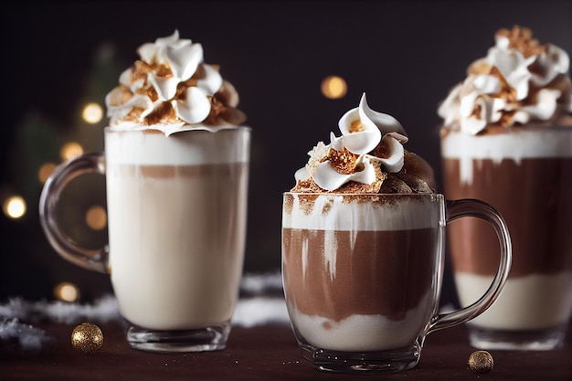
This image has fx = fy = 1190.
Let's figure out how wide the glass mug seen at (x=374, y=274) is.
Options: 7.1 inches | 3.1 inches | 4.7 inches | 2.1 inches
4.7 inches
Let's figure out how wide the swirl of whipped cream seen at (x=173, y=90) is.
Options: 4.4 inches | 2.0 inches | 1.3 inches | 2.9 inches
2.9 inches
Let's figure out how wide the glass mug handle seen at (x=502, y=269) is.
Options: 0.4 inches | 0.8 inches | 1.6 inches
1.6 inches
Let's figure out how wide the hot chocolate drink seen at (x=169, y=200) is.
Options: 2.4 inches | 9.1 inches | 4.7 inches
4.7 inches
